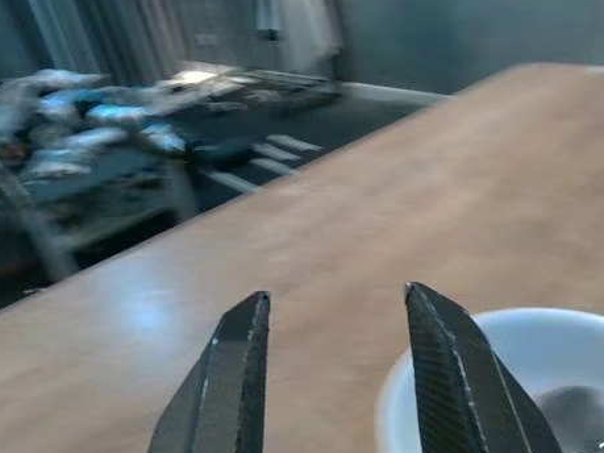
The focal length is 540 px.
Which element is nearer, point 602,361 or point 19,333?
point 602,361

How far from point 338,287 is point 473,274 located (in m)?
0.10

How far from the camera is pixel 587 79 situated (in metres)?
0.81

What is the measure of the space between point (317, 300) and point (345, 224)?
0.390 ft

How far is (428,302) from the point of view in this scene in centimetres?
9.6

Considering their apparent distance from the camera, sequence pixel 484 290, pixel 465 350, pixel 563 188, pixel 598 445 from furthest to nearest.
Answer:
pixel 563 188 > pixel 484 290 > pixel 598 445 > pixel 465 350

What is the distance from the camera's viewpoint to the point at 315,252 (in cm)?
46.9

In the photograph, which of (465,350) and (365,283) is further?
(365,283)

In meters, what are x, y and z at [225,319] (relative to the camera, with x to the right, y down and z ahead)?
(-0.013, 0.016, 0.095)

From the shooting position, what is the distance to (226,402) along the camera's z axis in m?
0.07

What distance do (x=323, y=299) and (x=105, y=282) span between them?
20.6 cm

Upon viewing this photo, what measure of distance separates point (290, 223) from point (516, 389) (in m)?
0.45

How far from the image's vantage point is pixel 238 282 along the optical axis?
44.4cm

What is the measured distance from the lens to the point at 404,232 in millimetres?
475

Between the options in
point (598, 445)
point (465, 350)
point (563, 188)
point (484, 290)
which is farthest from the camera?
point (563, 188)

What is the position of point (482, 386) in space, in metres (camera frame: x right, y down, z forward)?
(0.025, 0.023, 0.075)

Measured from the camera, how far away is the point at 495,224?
462 mm

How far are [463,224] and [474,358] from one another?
408 mm

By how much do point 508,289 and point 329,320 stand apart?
0.13 meters

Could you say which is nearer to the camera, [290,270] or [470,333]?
[470,333]

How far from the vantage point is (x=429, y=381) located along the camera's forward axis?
0.09 meters

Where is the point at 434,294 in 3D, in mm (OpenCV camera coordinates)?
(25, 13, 101)

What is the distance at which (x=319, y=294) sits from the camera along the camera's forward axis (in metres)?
0.41
